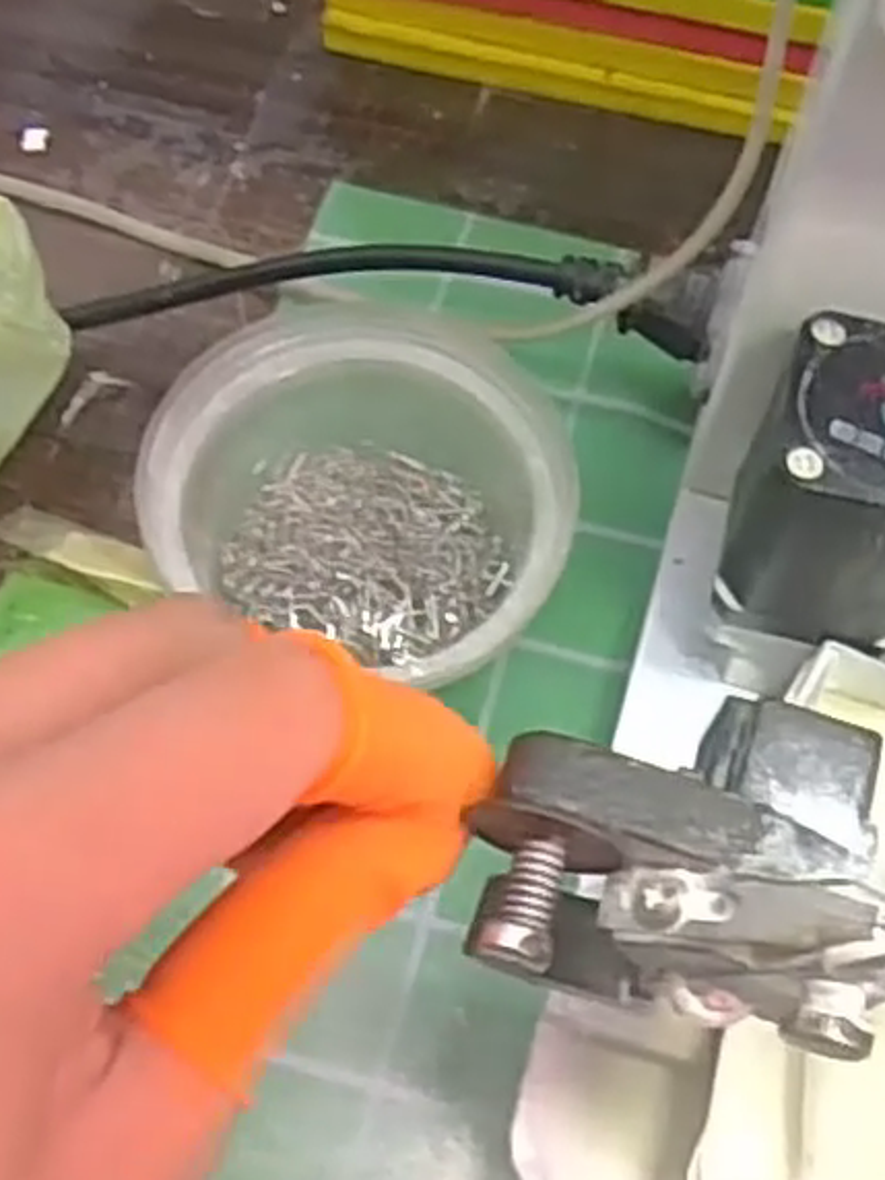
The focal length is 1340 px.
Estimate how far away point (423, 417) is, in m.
0.304
